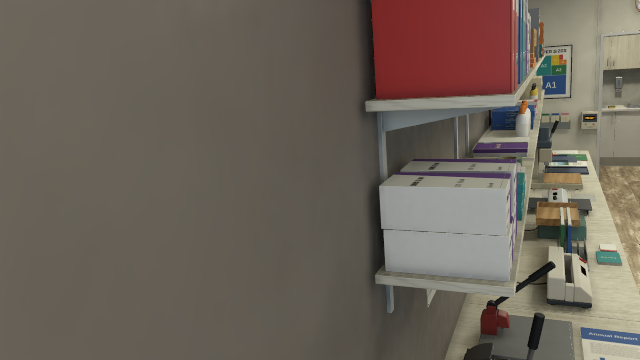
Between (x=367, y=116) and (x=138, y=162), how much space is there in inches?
25.38

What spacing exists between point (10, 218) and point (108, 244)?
9.1 cm

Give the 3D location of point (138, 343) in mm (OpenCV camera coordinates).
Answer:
(-162, 146, 468)

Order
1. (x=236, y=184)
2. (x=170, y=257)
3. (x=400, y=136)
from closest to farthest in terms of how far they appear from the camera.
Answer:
1. (x=170, y=257)
2. (x=236, y=184)
3. (x=400, y=136)

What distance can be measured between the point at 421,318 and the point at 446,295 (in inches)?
16.16

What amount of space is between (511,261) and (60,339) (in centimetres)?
86.7

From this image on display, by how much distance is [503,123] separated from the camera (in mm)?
2845

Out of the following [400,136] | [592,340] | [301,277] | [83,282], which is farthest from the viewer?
[592,340]

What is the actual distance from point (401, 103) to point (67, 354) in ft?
2.338

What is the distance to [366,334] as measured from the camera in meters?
1.063

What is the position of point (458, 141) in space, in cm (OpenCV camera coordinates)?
(55.5, -15.4, 209.8)

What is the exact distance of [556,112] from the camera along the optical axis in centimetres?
631.8

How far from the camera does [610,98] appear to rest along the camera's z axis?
857.8 cm

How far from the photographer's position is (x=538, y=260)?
8.818 ft

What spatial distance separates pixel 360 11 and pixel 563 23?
19.570 ft

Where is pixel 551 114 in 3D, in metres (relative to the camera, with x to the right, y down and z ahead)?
(2.789, -0.789, 6.310)

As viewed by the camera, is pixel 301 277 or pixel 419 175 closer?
pixel 301 277

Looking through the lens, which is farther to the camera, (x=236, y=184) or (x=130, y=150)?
(x=236, y=184)

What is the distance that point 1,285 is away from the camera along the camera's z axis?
350 millimetres

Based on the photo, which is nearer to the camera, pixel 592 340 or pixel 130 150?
pixel 130 150

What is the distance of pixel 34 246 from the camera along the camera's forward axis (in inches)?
14.63

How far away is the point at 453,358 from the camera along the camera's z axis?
6.170 feet

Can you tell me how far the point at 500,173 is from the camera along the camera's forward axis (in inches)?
42.03
